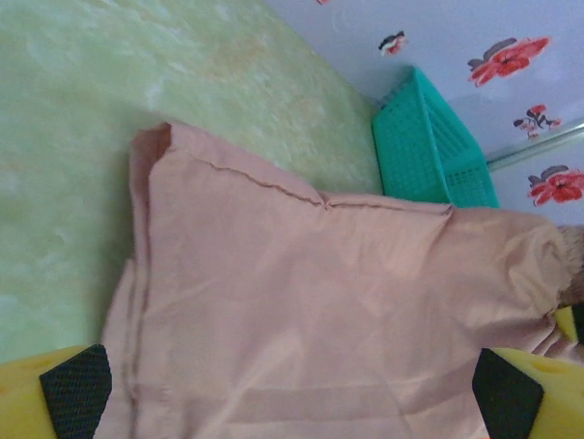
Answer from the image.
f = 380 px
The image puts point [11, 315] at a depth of 192 millimeters.
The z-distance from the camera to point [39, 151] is 229 millimeters.
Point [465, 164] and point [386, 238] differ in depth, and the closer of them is point [386, 238].
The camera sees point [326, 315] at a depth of 373 millimeters.
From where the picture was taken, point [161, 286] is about 252 millimeters away.
